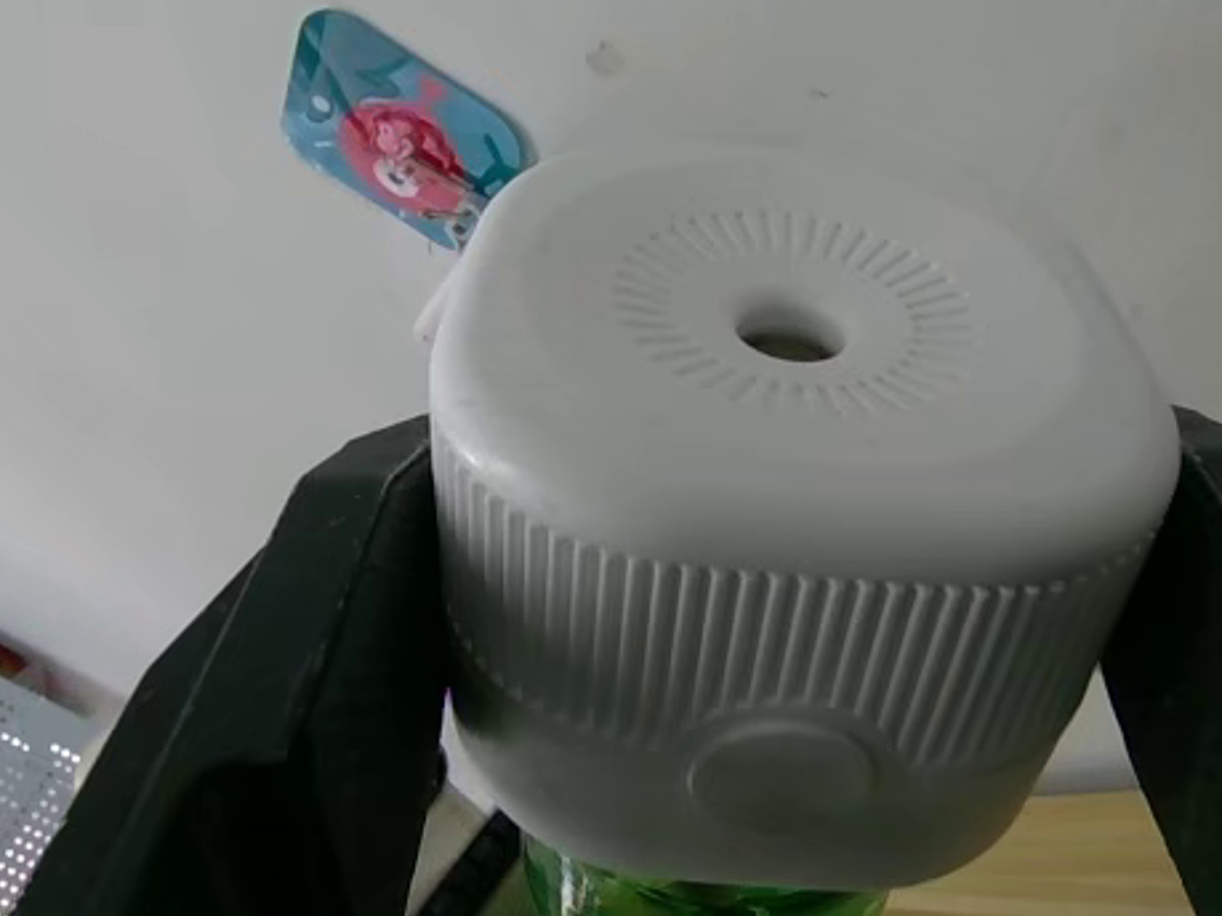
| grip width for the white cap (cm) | 5.0 |
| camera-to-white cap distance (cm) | 6.9 |
